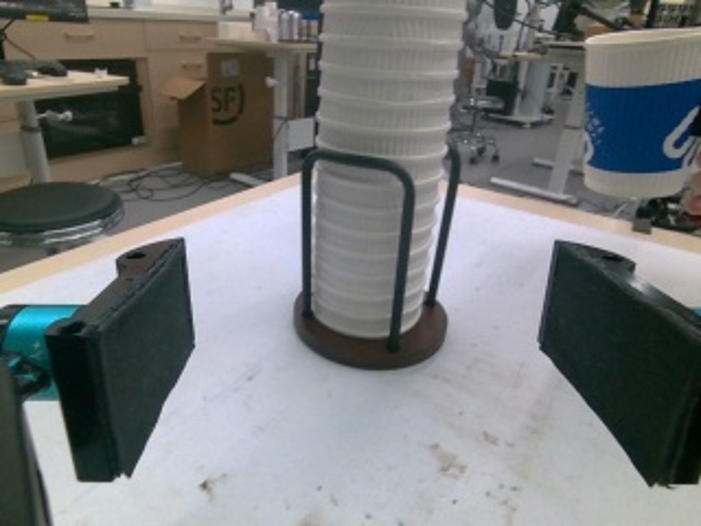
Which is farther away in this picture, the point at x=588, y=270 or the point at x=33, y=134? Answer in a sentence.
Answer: Between the point at x=588, y=270 and the point at x=33, y=134, the more distant from the lens is the point at x=33, y=134.
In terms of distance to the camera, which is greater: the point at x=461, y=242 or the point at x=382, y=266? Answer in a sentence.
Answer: Of the point at x=461, y=242 and the point at x=382, y=266, the camera is farther from the point at x=461, y=242.
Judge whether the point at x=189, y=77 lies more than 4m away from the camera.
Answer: No.
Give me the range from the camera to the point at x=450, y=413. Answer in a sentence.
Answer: The distance between the lens and the point at x=450, y=413 is 0.269m.
